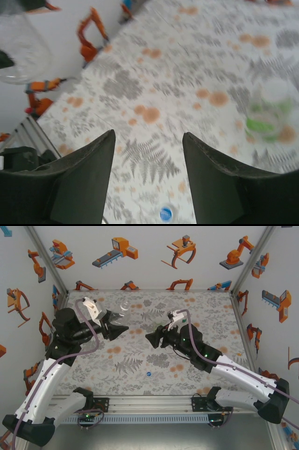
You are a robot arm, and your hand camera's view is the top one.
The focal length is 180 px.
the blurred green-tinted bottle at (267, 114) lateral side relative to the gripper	right
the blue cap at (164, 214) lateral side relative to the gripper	right
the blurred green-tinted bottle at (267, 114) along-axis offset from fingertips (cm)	9.0
